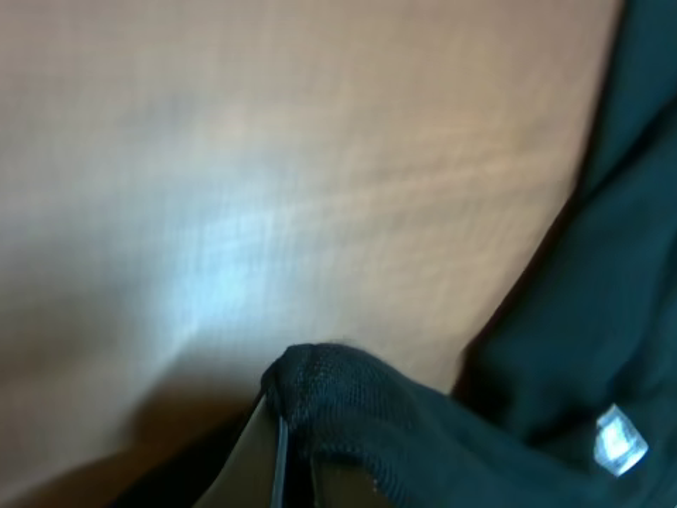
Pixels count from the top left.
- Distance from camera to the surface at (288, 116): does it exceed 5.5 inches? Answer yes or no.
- yes
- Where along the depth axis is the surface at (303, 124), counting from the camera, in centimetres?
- about 20.2 centimetres
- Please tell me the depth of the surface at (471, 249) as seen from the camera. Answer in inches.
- about 9.0 inches
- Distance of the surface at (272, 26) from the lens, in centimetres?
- about 20.4 centimetres
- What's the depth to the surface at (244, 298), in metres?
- about 0.176 metres
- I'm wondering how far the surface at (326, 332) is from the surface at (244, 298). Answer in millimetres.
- about 37 millimetres
